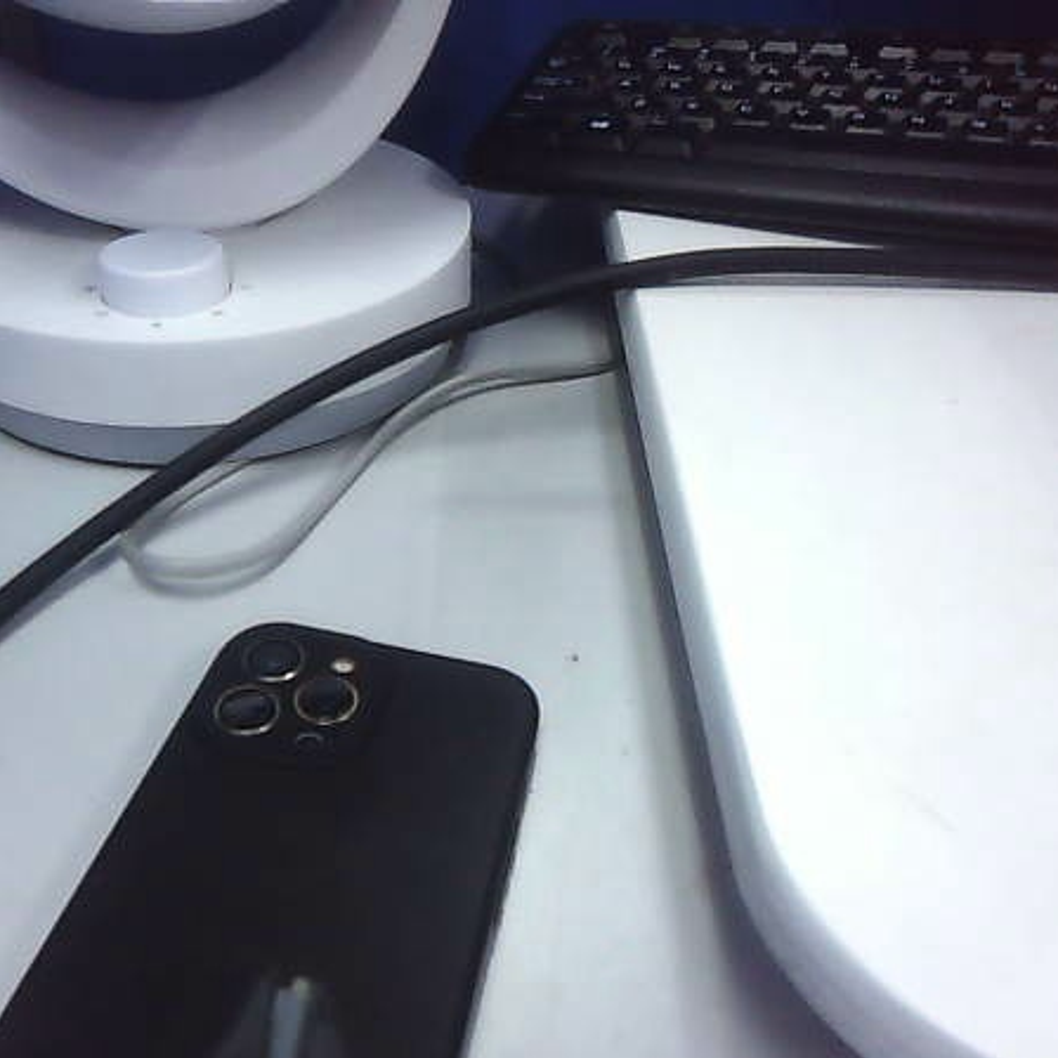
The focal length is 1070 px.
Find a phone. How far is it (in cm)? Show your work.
Position in the image: (260, 967)
Opposite edges: (91, 868), (483, 966)
Size in pixels = sqrt((483 - 91)**2 + (966 - 868)**2) = 404 px
Real size ~ 7.7 cm
Depth = focal length * real size / size in pixels = 1070 * 7.7 / 404 = 20.4 cm
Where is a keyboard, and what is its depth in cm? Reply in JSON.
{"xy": [863, 135], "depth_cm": 37.7}
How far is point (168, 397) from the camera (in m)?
0.326
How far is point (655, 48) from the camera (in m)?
0.451
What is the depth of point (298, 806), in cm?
22.0
